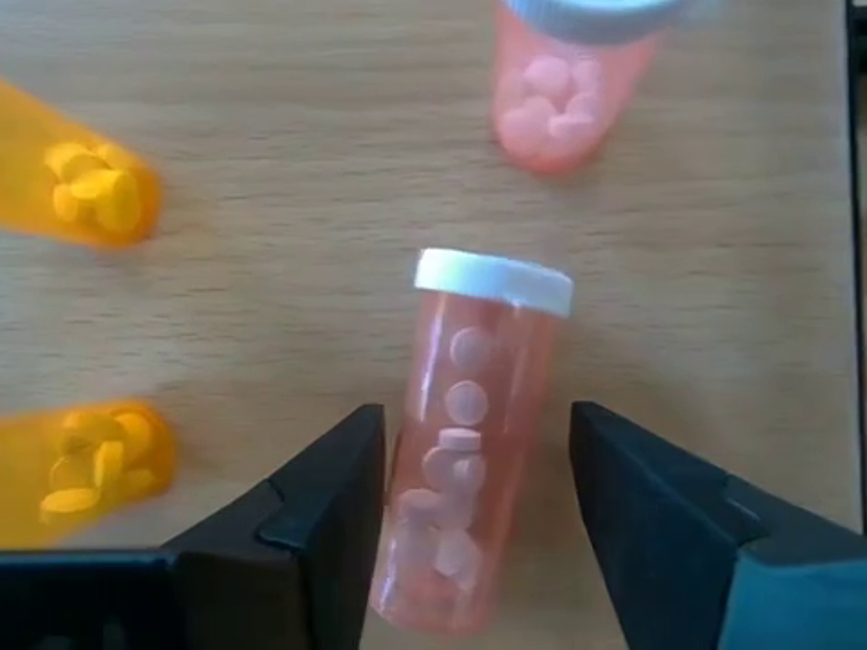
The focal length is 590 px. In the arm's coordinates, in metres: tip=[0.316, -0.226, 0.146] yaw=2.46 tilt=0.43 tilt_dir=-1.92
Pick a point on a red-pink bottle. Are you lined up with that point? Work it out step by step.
Red-pink bottle: at (465, 434)
Spot straight below the gripper: (489, 424)
Error right in the picture ≈ -0.003 m
Error up in the picture ≈ 0.000 m
Picture right, in the arm's axes = (cos(yaw), sin(yaw)) = (cos(2.46), sin(2.46)) = (-0.777, 0.630)
Picture up, in the arm's axes = (-sin(yaw), cos(yaw)) = (-0.630, -0.777)
Move = error right · picture right + error up · picture up = -0.003 · (-0.777, 0.630) + 0.000 · (-0.630, -0.777) = (0.002, -0.002) m
Goal = tip + move = (0.316, -0.226) + (0.002, -0.002) = (0.318, -0.228) m
Distance to move = √(0.002² + (-0.002)²) = 0.003 m
Lined up (within 0.02 m)? 0.003 < 0.02, so yes
